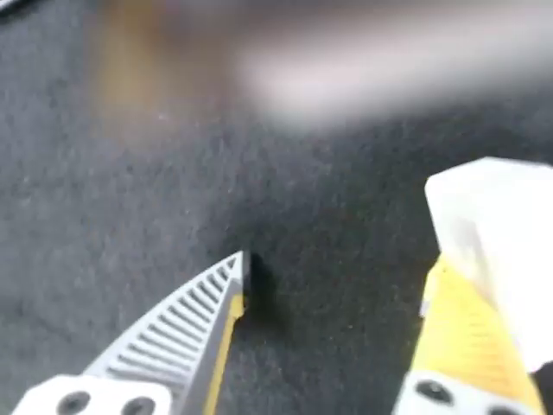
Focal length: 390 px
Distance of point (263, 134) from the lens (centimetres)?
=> about 12.3 centimetres
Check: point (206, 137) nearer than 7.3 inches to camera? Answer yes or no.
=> yes
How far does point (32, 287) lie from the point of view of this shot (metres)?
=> about 0.123 metres
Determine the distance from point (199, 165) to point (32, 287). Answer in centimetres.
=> about 6.5 centimetres
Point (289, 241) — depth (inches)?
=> about 4.9 inches
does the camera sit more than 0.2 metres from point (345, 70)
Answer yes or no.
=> no
